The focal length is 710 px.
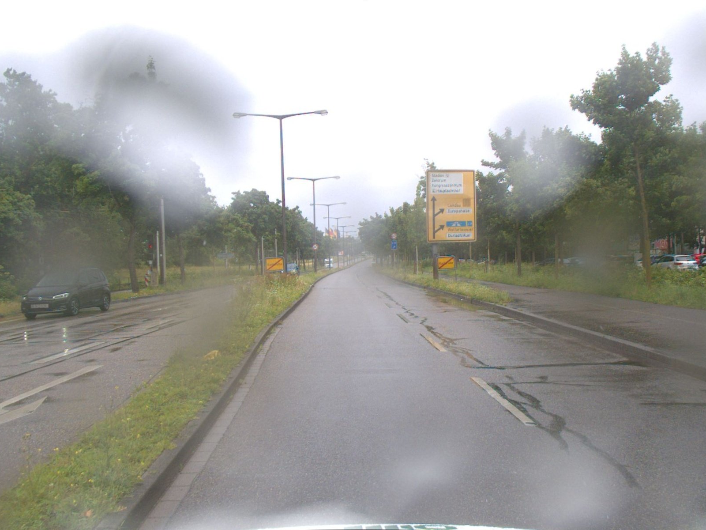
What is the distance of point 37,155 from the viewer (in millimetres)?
65517

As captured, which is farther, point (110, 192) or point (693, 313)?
point (110, 192)

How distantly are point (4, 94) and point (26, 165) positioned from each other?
6485mm

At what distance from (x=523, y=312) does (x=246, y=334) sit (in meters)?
9.65

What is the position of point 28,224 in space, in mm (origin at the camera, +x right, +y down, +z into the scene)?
(-27765, -3314, 61323)

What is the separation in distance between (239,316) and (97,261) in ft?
227

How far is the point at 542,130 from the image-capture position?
35.8 m

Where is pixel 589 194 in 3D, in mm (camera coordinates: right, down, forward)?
(8060, -2292, 24156)

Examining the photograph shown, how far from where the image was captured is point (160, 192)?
46.2 meters

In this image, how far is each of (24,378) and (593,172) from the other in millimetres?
20679

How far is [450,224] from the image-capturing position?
43583 millimetres

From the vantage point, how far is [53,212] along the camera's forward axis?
66.4 meters

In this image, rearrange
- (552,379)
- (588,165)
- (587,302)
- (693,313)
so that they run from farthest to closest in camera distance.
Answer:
(588,165) → (587,302) → (693,313) → (552,379)

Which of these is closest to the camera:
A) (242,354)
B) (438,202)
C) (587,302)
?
(242,354)

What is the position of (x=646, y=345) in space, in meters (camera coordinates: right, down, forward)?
(4.90, 1.27, 11.81)

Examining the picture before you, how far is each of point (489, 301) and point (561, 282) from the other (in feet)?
26.8

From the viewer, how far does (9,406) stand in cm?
808

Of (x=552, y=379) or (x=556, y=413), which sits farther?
(x=552, y=379)

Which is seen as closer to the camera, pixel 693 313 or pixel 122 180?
pixel 693 313

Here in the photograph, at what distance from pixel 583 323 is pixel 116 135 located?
32.5 meters

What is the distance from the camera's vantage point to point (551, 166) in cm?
3535

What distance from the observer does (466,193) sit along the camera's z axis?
43633 mm

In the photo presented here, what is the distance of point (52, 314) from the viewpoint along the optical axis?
2559 centimetres
